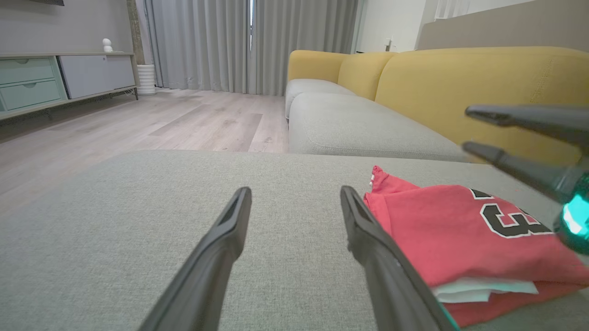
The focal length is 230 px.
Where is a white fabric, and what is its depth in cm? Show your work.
Pixel: (469, 290)
Opposite edges: (484, 278), (485, 301)
Span in pixels = sqrt((485 - 484)^2 + (301 - 278)^2) = 23 px
True span: about 1.8 cm
Depth = focal length * true span / span in pixels = 230 * 1.8 / 23 = 18.0 cm
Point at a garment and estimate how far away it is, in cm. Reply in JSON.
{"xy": [465, 236], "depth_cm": 21.8}
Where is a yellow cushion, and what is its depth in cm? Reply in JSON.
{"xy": [362, 65], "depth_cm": 184.6}
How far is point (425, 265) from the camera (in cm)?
18.0
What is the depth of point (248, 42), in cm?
323.2
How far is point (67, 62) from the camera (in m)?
1.594
